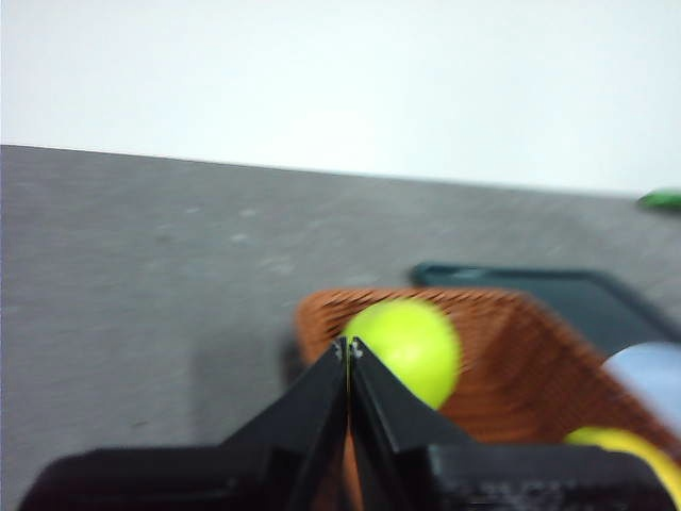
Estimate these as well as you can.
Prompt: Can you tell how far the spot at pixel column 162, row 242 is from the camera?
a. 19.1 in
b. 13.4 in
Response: a. 19.1 in

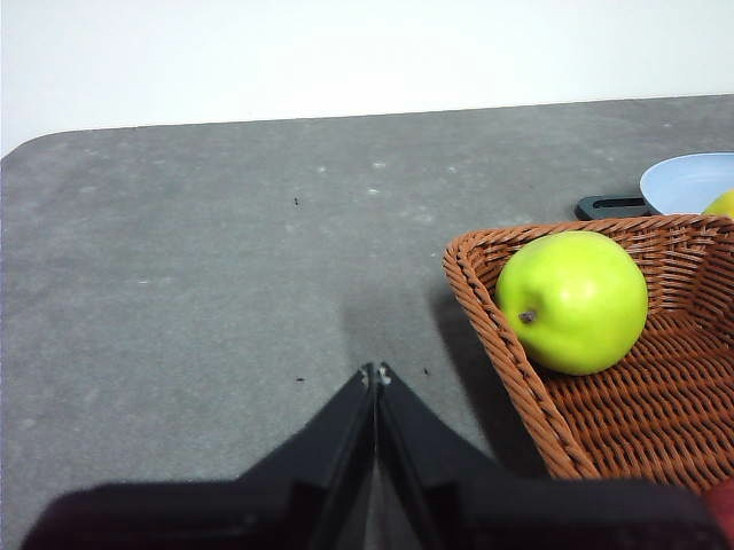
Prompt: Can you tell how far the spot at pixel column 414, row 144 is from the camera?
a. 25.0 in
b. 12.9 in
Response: a. 25.0 in

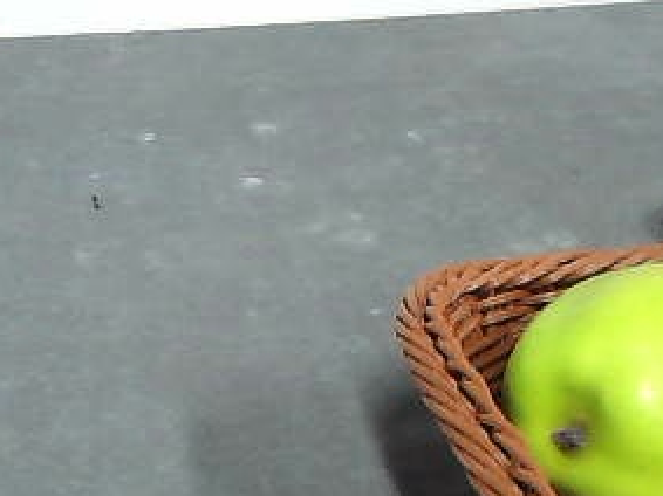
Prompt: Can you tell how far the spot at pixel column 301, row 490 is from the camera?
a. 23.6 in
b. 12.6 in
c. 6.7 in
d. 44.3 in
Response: b. 12.6 in

